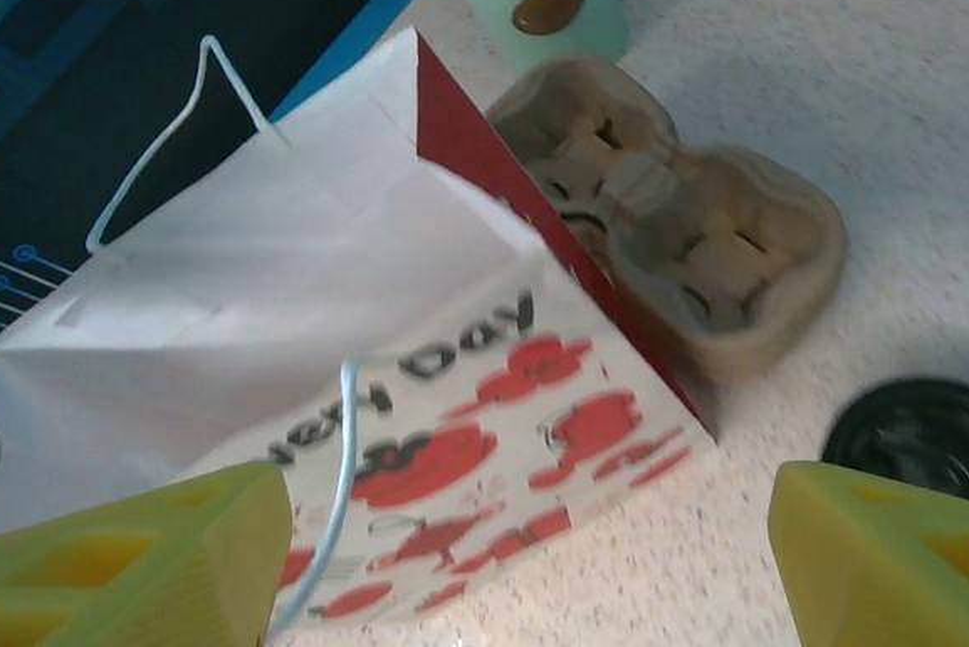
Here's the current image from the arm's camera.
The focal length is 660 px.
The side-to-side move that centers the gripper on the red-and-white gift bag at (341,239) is 7.4 cm left.
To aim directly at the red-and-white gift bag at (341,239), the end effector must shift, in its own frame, down.
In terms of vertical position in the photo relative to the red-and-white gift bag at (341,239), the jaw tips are further down.
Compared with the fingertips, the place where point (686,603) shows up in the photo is lower.
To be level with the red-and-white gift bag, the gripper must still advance 17.3 cm.
